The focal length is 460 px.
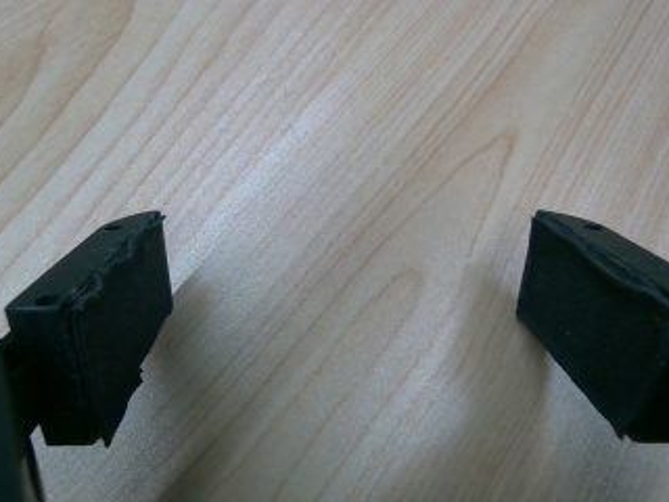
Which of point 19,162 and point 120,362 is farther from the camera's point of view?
point 19,162

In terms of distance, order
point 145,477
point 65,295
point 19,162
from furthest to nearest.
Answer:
point 19,162
point 145,477
point 65,295

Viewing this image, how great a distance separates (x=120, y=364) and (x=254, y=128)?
0.072 metres

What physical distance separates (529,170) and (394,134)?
0.118 feet

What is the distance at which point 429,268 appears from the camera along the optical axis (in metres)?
0.106

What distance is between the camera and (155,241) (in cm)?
8.5

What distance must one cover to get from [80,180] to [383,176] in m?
0.077

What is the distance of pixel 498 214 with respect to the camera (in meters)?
0.113

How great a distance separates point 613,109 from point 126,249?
0.130 metres

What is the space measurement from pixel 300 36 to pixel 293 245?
2.68 inches

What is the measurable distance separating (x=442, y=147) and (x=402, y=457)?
0.248ft

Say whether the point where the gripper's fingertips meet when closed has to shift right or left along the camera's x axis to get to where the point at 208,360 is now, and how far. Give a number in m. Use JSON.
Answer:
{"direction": "left", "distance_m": 0.032}

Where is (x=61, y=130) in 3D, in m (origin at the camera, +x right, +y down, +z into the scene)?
(-0.073, -0.032, 0.117)

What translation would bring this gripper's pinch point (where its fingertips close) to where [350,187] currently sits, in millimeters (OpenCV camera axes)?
(-1, -18, 2)

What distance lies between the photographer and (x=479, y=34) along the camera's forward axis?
0.452 ft

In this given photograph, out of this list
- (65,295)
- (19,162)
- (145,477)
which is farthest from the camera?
(19,162)

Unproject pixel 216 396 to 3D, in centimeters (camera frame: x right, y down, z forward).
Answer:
(-2.4, 3.0, 9.2)

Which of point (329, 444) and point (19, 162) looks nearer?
point (329, 444)

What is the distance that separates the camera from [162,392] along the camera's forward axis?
92 millimetres

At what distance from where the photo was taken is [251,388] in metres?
0.093

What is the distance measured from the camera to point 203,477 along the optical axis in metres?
0.086

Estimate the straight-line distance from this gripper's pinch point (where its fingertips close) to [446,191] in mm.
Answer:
29

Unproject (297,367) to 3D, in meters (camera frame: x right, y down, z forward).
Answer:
(-0.008, 0.024, 0.095)

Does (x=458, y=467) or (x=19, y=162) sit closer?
(x=458, y=467)

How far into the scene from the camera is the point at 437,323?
0.330 feet

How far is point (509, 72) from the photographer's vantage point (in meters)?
0.132

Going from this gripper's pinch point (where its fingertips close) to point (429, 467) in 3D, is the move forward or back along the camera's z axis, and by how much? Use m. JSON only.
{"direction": "back", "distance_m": 0.023}
